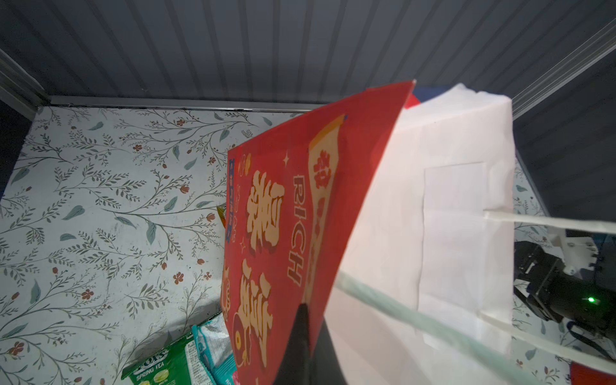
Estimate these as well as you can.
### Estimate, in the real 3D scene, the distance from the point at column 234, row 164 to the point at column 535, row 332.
Estimated: 627 millimetres.

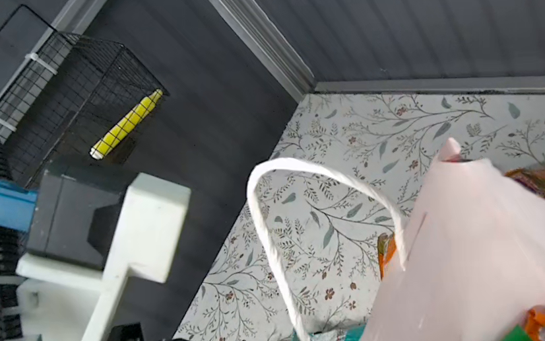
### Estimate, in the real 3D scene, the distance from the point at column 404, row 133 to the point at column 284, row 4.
Estimated: 300 millimetres.

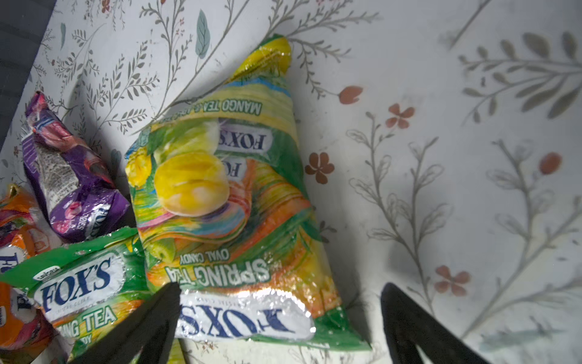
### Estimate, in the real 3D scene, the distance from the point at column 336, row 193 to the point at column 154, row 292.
Estimated: 130 millimetres.

